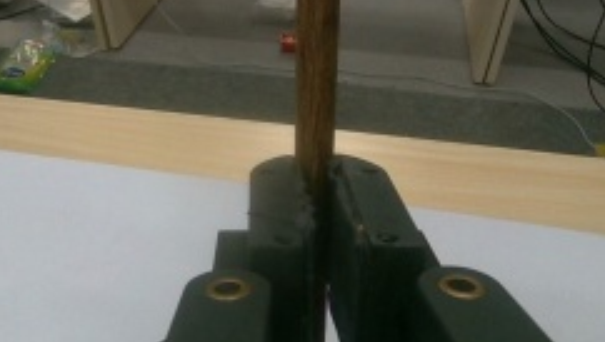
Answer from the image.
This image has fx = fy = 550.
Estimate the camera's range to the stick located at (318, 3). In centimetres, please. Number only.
8.2

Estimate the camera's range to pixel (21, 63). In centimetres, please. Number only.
164.9

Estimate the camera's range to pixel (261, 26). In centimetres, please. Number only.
193.2

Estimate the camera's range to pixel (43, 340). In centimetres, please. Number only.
27.0

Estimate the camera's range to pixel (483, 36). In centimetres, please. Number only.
161.9

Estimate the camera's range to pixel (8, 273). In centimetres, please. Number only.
30.0

